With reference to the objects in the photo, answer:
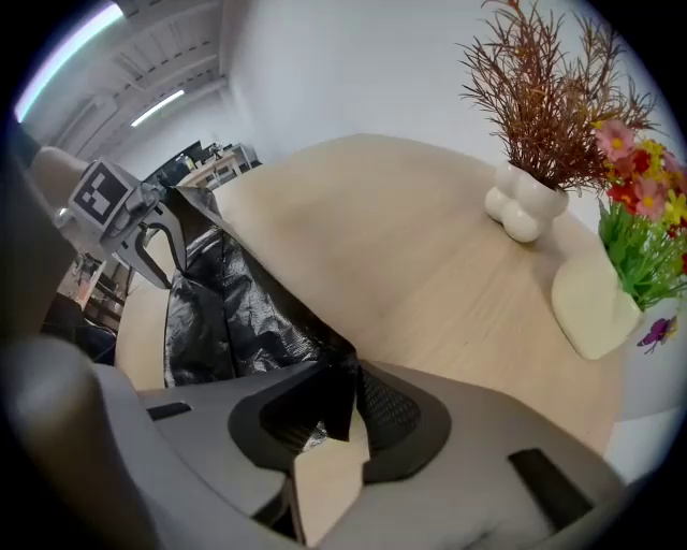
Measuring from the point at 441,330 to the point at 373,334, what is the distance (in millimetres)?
54

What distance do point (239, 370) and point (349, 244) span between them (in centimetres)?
16.6

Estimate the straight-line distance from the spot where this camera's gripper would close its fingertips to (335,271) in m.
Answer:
0.077

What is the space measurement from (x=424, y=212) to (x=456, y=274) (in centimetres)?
10.5

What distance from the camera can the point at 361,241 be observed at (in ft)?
0.588

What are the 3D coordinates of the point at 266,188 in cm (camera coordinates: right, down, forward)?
(-18.6, -20.4, 33.3)

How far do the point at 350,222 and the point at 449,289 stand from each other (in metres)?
0.138

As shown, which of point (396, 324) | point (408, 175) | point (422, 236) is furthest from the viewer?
point (408, 175)

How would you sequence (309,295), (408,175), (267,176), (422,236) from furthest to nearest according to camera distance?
(267,176) > (408,175) > (422,236) > (309,295)

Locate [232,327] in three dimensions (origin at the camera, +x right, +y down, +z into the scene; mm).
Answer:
(-109, 51, 134)

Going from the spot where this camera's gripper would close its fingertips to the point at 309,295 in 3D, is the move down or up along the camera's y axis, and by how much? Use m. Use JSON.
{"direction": "up", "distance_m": 0.034}

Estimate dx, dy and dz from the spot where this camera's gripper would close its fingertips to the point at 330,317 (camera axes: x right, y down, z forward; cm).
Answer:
(-0.6, -1.8, 2.4)

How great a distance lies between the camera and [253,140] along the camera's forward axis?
7.303 ft

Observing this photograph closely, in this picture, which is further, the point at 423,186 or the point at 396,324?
the point at 423,186

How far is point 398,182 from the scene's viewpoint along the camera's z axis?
0.855 ft

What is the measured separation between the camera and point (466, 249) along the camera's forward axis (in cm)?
15.2

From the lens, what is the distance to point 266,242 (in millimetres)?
206

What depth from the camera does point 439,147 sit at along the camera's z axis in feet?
1.351

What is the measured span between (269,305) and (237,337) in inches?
1.75

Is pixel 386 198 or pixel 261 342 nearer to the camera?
pixel 261 342

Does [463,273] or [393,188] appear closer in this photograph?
[463,273]

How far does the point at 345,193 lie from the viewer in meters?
0.253

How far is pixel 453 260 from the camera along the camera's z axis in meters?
0.146

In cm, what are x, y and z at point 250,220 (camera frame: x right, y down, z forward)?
(-16.6, -9.5, 25.1)

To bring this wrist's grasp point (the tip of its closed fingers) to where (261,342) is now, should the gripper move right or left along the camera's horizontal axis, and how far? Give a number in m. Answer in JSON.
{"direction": "left", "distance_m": 0.066}

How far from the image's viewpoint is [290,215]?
238 millimetres

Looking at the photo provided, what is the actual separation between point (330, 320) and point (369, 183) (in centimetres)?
25.3
